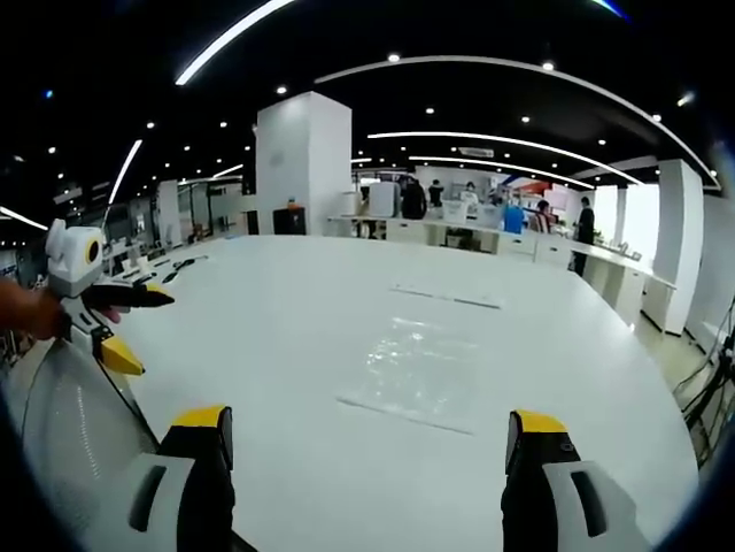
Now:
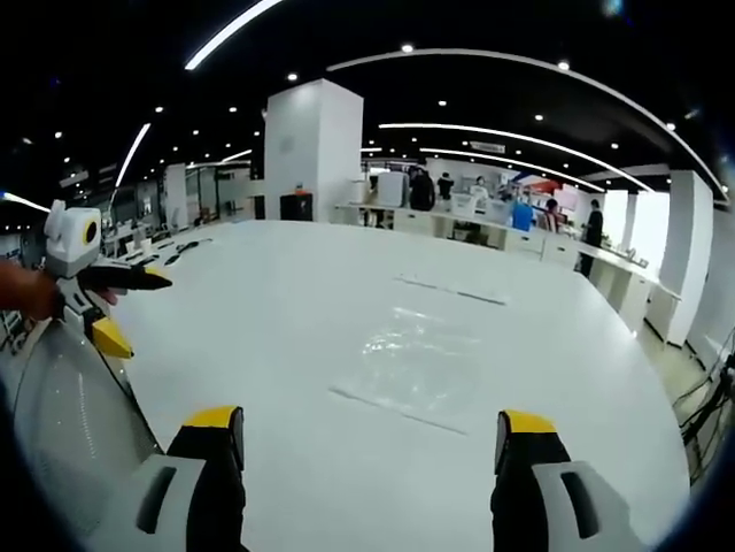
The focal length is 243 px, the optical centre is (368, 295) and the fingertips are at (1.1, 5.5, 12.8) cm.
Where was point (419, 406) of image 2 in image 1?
[424, 411]
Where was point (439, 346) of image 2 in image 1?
[439, 353]
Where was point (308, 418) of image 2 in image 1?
[314, 427]
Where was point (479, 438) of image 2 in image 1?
[486, 439]
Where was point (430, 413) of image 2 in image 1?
[435, 417]
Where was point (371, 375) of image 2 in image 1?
[375, 384]
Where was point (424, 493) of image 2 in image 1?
[435, 494]
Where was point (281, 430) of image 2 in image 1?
[287, 440]
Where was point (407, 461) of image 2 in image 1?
[416, 464]
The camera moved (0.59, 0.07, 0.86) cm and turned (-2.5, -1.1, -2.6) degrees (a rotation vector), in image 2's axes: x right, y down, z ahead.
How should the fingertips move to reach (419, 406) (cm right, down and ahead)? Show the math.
In image 1: (424, 411)
Lens distortion: small
Corrected for the turn = (424, 411) rotated by (2.5, 1.1, 2.6) degrees = (423, 401)
Shift in y = 401 - 406 = -5 px, too small to triangulate
Estimated depth ≈ 25.3 cm
Right of the camera ≈ 5.8 cm
Down from the camera ≈ 12.7 cm
Offset = (right, down, depth) - fingertips = (5.8, 12.7, 25.3) - (1.1, 5.5, 12.8) = (4.7, 7.2, 12.5) cm
If I closed now, would that point be between the fingertips? no
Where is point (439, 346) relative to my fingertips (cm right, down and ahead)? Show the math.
In image 1: (439, 353)
Lens distortion: small
Corrected for the turn = (439, 353) rotated by (2.5, 1.1, 2.6) degrees = (441, 345)
Shift in x = 441 - 439 = 2 px, too small to triangulate
Estimated depth ≈ 35.8 cm
Right of the camera ≈ 10.9 cm
Down from the camera ≈ 7.8 cm
Offset = (right, down, depth) - fingertips = (10.9, 7.8, 35.8) - (1.1, 5.5, 12.8) = (9.8, 2.3, 23.0) cm
If I closed now, would that point be between the fingertips? no
